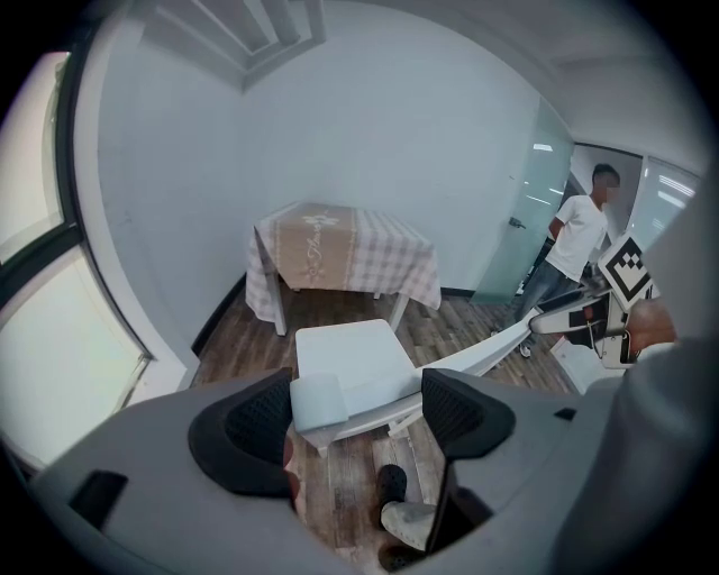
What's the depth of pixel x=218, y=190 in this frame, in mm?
About 788mm
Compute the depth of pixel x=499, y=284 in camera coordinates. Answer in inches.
About 66.8in
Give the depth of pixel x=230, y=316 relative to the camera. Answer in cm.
About 105.9cm
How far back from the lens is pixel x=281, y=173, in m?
About 1.012m
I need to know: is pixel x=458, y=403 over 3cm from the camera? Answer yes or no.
Yes
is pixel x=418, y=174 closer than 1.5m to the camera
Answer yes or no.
Yes
